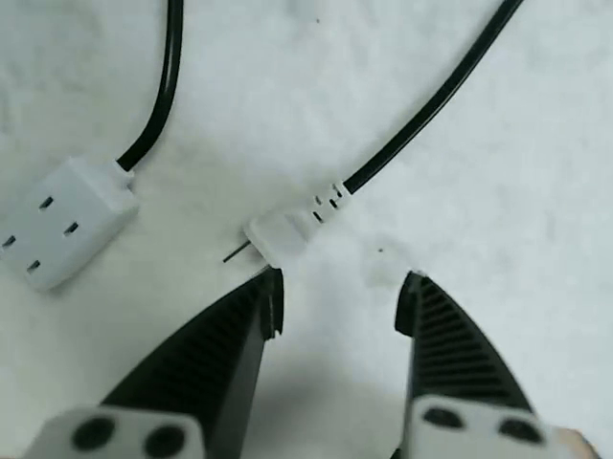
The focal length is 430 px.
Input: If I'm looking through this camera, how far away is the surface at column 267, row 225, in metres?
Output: about 0.166 m
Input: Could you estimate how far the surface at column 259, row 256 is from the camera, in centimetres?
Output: about 17.1 cm
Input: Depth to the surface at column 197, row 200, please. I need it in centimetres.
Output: about 16.6 cm
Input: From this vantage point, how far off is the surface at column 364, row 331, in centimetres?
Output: about 17.6 cm
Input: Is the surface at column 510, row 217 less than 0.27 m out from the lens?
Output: yep
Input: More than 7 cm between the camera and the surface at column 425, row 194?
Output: yep
